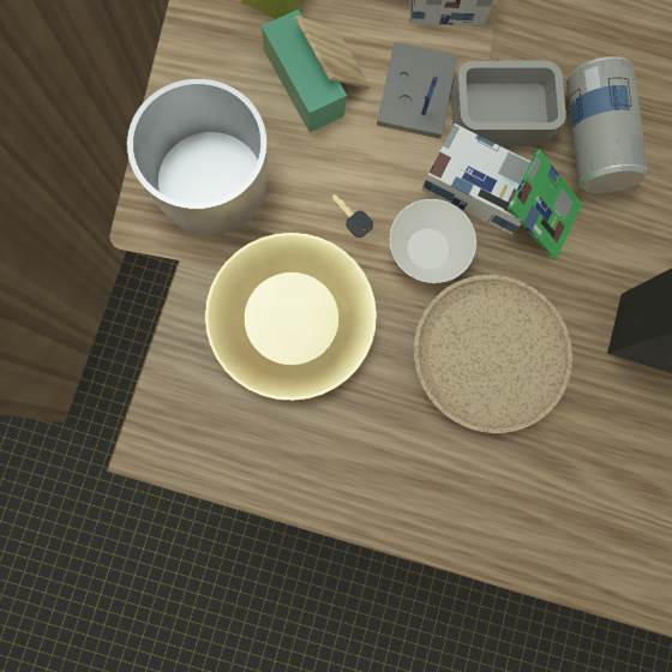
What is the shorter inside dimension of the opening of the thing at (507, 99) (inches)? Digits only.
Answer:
2.4
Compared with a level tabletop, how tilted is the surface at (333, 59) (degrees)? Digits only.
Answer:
49
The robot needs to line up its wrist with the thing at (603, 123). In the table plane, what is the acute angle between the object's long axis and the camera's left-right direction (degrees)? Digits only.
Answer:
87
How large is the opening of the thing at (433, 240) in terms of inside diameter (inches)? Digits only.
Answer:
3.3
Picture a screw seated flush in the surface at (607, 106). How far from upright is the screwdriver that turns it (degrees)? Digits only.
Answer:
20
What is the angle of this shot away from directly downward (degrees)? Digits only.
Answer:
10
